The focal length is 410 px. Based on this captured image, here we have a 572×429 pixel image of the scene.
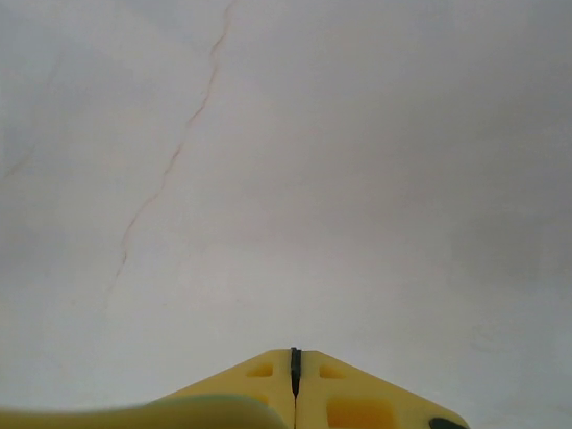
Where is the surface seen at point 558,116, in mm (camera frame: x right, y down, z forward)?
(93, -34, 138)

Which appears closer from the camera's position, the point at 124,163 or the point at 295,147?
the point at 295,147

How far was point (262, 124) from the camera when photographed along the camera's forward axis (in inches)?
7.47

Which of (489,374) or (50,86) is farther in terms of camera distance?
(50,86)

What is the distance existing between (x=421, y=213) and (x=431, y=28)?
72 millimetres

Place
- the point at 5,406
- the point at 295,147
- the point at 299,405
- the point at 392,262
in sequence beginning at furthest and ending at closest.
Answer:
the point at 5,406 → the point at 295,147 → the point at 392,262 → the point at 299,405

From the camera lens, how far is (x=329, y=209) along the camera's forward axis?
6.78 inches

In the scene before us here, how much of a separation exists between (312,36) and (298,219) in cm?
8.1

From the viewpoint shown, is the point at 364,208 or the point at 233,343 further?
the point at 233,343

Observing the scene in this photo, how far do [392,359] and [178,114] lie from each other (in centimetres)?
15.5

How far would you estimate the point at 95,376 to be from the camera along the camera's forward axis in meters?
0.225

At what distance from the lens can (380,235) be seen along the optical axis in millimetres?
162

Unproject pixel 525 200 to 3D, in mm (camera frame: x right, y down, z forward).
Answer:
(84, -5, 141)

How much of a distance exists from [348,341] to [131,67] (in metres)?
0.185

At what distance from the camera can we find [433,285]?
0.499 ft

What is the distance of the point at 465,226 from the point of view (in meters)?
0.149

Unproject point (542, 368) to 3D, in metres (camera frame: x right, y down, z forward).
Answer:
(0.087, 0.052, 0.135)

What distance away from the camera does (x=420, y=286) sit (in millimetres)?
154

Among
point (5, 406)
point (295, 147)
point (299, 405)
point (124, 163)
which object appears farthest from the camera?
point (5, 406)

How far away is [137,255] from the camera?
0.217 meters

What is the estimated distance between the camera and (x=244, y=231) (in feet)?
0.623

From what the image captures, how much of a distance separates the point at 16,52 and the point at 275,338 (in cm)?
26.0

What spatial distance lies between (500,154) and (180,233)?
146 mm
